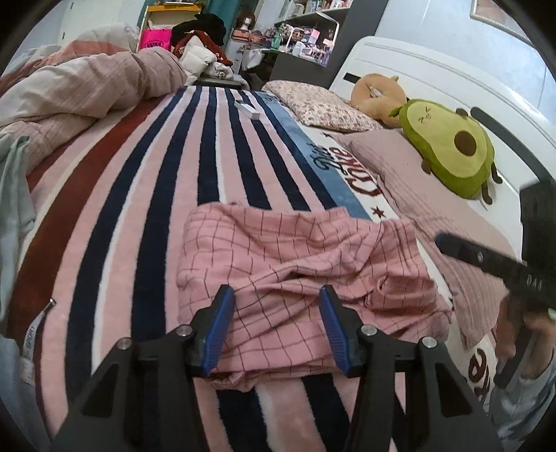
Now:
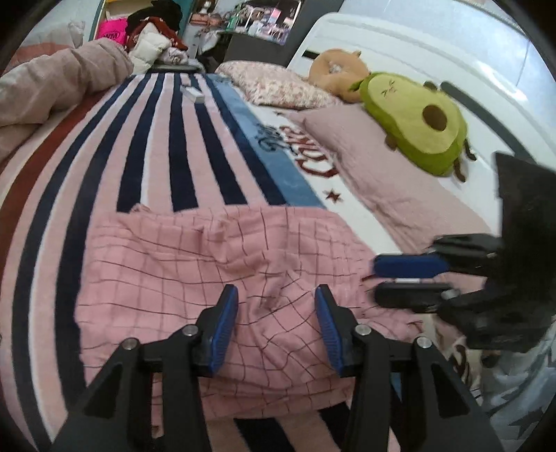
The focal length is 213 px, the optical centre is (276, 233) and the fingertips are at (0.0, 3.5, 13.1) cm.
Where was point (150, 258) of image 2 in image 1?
[252, 240]
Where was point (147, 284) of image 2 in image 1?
[256, 257]
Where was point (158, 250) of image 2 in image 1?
[262, 234]
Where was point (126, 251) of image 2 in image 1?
[233, 232]
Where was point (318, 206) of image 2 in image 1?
[368, 219]
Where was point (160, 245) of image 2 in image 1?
[264, 230]
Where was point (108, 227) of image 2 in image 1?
[209, 213]
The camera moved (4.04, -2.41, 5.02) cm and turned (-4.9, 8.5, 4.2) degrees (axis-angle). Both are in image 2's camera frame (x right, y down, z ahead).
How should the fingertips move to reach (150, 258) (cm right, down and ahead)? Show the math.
Match in image 1: (252, 240)
Lens distortion: too large to triangulate
Depth by eye ~ 12.8 cm
Right of the camera ~ -8.7 cm
Down from the camera ~ 1.7 cm
From the fingertips = (right, down, depth) - fingertips = (-8.7, 1.7, 12.8) - (0.0, 3.5, 13.1) = (-8.7, -1.8, -0.3) cm
Between the fingers? no
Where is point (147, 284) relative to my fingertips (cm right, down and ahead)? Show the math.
Match in image 1: (256, 257)
Lens distortion: too large to triangulate
Depth by eye ~ 11.3 cm
Right of the camera ~ -8.1 cm
Down from the camera ~ 3.2 cm
From the fingertips = (right, down, depth) - fingertips = (-8.1, 3.2, 11.3) - (0.0, 3.5, 13.1) = (-8.1, -0.3, -1.8) cm
Between the fingers? no
